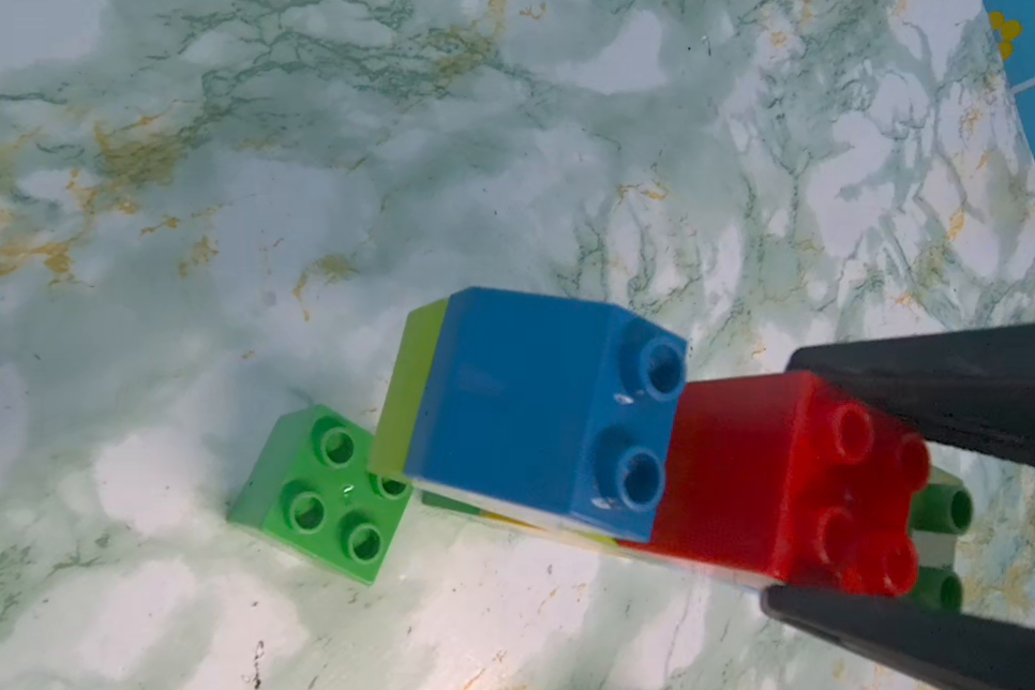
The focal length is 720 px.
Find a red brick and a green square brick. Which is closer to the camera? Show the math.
Red brick: at (765, 477), depth ≈ 11.7 cm
Green square brick: at (325, 492), depth ≈ 17.4 cm
Depths: 11.7 < 17.4
Closer to the camera: red brick
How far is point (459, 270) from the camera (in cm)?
24.3
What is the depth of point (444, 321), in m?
0.13
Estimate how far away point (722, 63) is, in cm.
31.8
